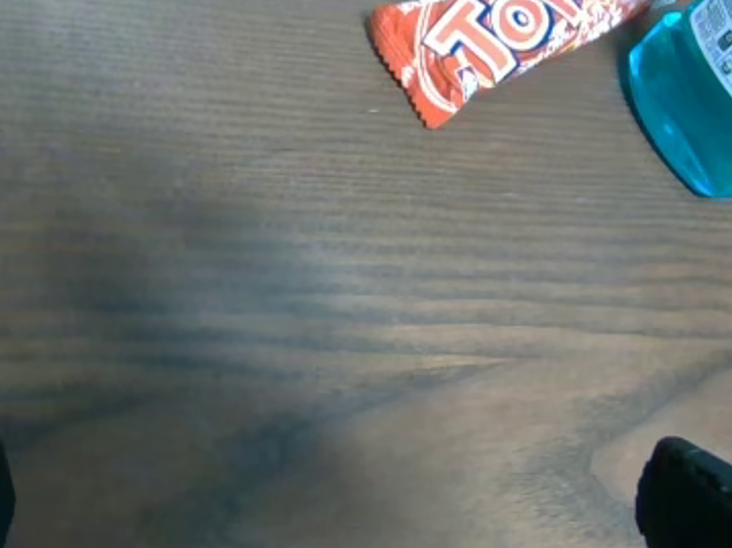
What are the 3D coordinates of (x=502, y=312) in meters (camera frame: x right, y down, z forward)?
(0.045, 0.013, 0.227)

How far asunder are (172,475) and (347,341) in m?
0.064

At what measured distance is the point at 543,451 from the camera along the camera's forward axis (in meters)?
0.211

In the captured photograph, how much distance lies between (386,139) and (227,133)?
0.191ft

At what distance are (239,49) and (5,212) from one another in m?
0.101

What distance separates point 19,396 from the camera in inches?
6.62

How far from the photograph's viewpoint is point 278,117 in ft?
0.754

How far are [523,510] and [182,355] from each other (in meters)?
0.109

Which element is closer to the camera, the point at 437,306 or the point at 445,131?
the point at 437,306

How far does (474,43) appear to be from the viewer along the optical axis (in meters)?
0.251

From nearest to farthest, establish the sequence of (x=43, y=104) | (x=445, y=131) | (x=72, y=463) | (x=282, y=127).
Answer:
(x=72, y=463), (x=43, y=104), (x=282, y=127), (x=445, y=131)

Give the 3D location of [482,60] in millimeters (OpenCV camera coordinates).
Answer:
(44, -82, 252)

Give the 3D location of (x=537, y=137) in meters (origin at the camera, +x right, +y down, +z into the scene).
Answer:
(0.068, -0.055, 0.266)

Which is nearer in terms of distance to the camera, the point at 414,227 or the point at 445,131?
the point at 414,227

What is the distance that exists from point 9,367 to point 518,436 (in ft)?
0.489

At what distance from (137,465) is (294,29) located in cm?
16.7

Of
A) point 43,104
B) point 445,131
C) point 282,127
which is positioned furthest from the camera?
point 445,131

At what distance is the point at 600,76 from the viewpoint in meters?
0.294

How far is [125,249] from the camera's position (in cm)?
19.3

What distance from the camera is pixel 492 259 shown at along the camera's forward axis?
234 millimetres

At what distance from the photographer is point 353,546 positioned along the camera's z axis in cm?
18.2

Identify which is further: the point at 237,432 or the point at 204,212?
the point at 204,212

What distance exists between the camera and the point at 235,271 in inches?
7.94
